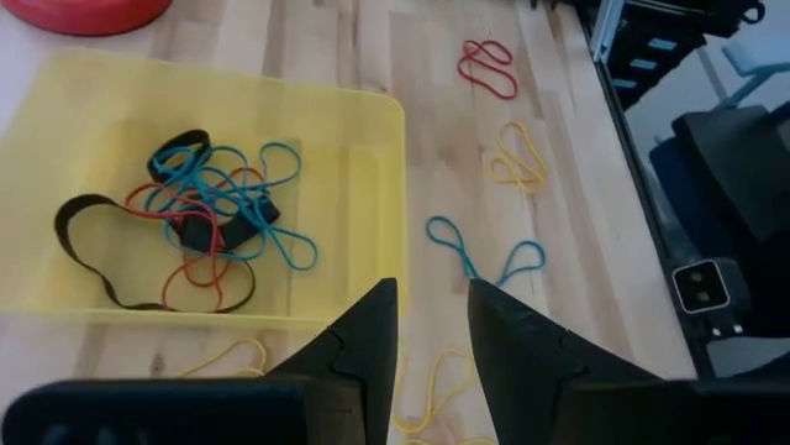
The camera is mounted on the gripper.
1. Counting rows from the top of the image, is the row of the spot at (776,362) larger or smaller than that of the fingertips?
Larger.
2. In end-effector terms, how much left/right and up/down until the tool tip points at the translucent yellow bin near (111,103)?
Left 9.5 inches, up 1.6 inches.
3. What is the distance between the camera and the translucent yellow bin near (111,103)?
12.5 inches.
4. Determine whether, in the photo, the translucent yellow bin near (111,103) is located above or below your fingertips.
Above.
